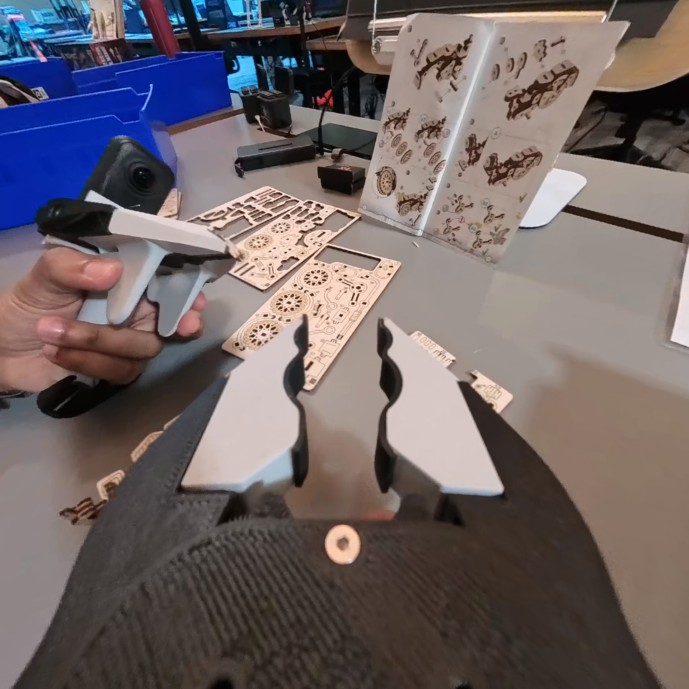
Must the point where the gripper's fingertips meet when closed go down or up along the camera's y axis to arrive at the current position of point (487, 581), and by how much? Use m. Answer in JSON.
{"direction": "down", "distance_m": 0.052}

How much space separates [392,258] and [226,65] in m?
4.45

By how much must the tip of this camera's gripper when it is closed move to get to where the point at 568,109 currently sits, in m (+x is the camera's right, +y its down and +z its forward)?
(0.162, -0.155, 0.056)

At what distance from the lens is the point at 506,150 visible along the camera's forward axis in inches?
9.55

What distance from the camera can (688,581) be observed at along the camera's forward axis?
128 mm

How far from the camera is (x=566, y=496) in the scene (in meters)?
0.06

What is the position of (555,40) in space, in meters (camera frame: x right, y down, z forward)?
(0.148, -0.214, 0.203)

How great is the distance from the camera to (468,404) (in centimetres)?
8.3

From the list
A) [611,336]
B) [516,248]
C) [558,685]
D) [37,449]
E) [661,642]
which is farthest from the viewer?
[516,248]

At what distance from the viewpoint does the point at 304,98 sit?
7.710ft

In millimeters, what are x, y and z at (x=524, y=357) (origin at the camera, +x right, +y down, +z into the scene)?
(130, 10, 210)

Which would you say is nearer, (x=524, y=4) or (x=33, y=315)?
(x=33, y=315)

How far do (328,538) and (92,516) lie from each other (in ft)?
0.50

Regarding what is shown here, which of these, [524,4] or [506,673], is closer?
[506,673]

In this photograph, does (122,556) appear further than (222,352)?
No

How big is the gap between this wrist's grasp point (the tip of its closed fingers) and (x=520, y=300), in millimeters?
178

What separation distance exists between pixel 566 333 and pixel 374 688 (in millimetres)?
252

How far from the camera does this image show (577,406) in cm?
18.3

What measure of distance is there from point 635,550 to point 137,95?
79.9 centimetres

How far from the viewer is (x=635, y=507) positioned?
0.482 ft

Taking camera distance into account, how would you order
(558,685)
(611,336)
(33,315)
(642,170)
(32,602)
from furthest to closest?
(642,170), (611,336), (33,315), (32,602), (558,685)

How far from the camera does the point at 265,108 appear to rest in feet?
2.03

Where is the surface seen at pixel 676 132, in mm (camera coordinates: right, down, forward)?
(2314, -1477, 2014)

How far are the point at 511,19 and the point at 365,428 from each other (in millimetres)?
330

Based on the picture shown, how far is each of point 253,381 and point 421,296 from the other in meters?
0.20

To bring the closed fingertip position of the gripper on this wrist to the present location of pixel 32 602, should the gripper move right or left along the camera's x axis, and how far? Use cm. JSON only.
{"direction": "left", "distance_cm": 15.4}

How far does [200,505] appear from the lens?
5.9 cm
